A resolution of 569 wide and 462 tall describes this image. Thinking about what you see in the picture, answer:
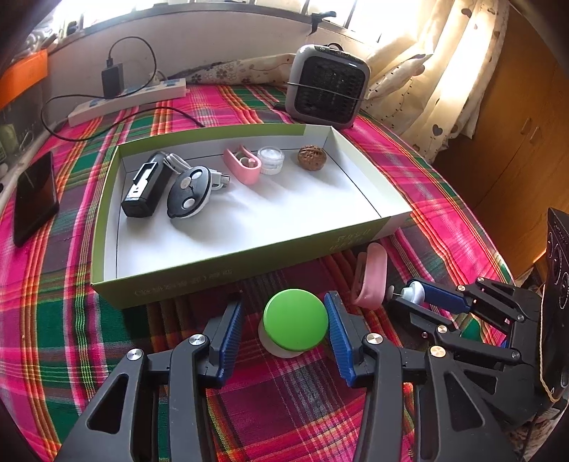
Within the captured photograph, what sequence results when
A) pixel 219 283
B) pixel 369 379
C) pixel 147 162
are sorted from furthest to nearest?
1. pixel 147 162
2. pixel 219 283
3. pixel 369 379

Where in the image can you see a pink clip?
(241, 165)

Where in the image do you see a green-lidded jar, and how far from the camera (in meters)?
(295, 327), 0.102 meters

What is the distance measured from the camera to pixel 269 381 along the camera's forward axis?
107 millimetres

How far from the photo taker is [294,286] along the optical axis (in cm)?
14.7

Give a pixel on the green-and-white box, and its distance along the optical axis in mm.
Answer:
[200, 281], 117 mm

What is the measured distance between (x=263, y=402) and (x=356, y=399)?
5.9 cm

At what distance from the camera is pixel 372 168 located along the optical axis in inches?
7.93

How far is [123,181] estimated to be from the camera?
0.161 meters

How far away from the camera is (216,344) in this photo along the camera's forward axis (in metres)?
0.075

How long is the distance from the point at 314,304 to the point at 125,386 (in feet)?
0.314

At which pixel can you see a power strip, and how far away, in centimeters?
(128,100), 25.9 centimeters

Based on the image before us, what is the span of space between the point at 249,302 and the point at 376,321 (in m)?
0.091

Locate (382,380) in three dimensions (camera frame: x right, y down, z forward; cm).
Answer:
(3.2, 4.5, 5.5)

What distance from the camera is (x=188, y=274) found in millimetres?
106

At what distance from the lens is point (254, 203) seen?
0.596 feet

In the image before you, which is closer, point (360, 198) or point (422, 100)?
point (360, 198)

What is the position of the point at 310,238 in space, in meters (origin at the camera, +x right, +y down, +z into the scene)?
(0.016, -0.002, 0.129)

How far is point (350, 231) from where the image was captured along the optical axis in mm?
144

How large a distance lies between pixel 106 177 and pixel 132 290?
0.311 ft

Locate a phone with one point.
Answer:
(34,197)

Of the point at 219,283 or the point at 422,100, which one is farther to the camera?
the point at 422,100

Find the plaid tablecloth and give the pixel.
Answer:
(53,319)
